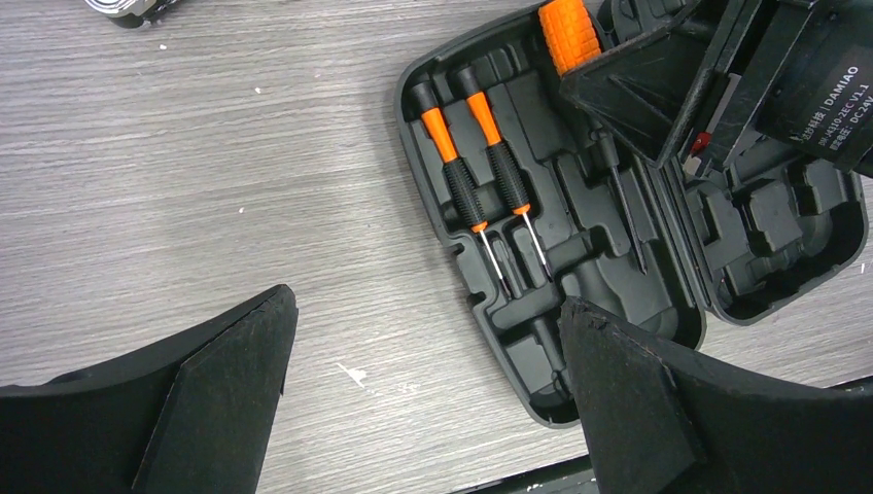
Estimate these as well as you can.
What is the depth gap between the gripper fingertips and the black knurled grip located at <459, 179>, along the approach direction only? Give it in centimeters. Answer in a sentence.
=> The forward offset of the black knurled grip located at <459, 179> from the gripper's fingertips along the tool axis is 12.2 centimeters.
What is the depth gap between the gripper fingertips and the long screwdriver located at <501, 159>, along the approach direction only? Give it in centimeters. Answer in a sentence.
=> The forward offset of the long screwdriver located at <501, 159> from the gripper's fingertips along the tool axis is 13.6 centimeters.
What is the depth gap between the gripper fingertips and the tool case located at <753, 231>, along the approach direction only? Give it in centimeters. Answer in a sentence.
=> The forward offset of the tool case located at <753, 231> from the gripper's fingertips along the tool axis is 13.3 centimeters.
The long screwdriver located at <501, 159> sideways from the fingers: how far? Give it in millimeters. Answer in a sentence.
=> The side-to-side move that centers the gripper on the long screwdriver located at <501, 159> is 44 millimeters right.
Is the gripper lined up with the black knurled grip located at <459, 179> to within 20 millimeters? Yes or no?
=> no
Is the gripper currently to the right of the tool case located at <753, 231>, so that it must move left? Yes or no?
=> no
